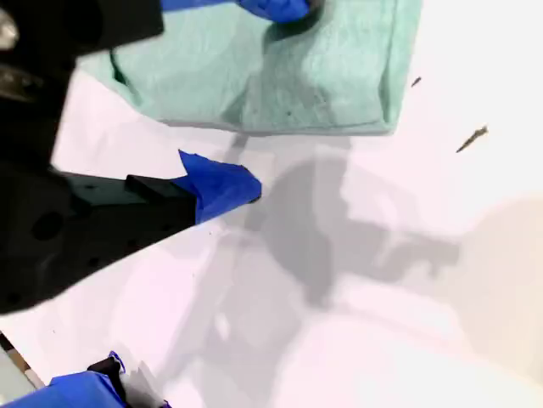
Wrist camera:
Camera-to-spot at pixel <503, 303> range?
About 3.0 inches.

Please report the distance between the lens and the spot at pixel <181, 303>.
About 5.8 inches.

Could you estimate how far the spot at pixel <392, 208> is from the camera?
Roughly 3.5 inches.

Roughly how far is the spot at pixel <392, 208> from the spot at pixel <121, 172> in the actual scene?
5.2 inches or so.

